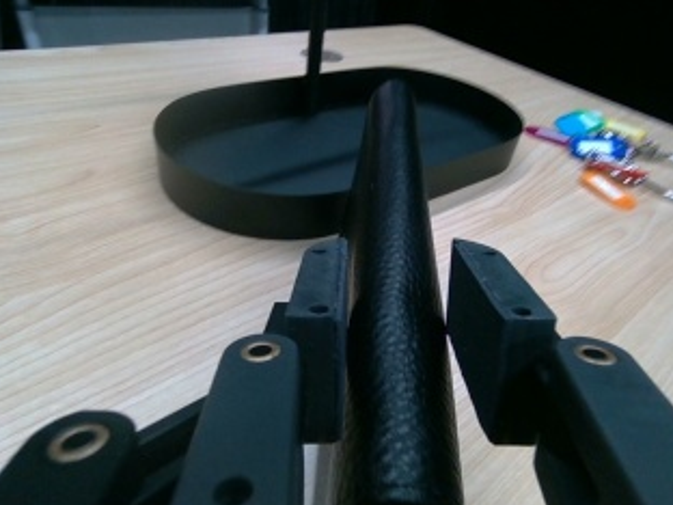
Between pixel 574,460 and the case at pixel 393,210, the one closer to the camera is pixel 574,460.
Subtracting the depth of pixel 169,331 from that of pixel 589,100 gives 34 centimeters.
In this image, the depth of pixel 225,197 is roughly 25 centimeters.
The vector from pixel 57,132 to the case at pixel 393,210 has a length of 28 centimeters.
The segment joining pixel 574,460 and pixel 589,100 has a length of 59 centimeters.
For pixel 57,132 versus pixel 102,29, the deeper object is pixel 102,29.
